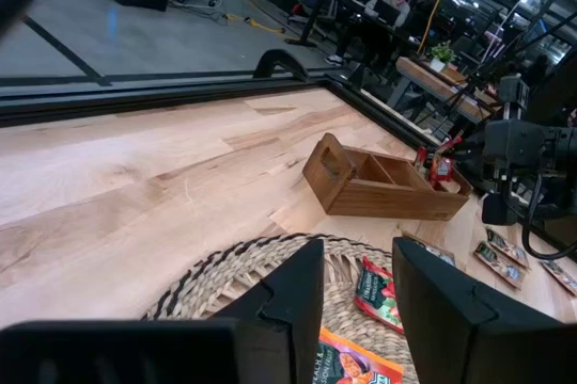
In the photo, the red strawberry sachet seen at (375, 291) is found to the right of the gripper.
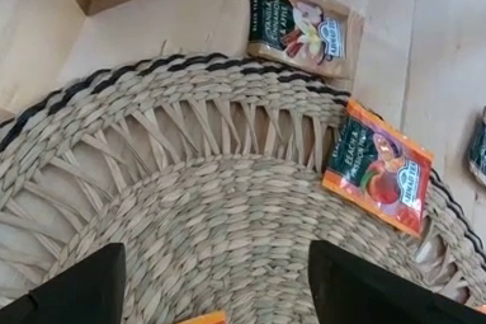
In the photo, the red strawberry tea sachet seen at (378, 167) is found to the right of the gripper.
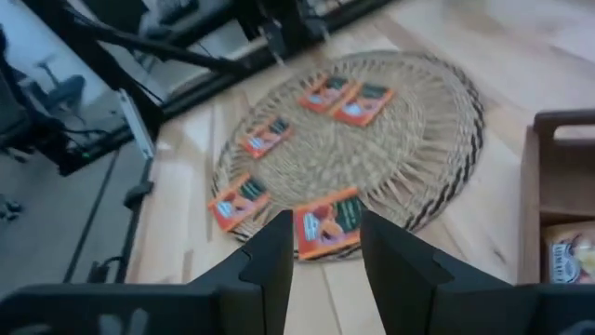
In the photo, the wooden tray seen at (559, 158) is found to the right of the gripper.
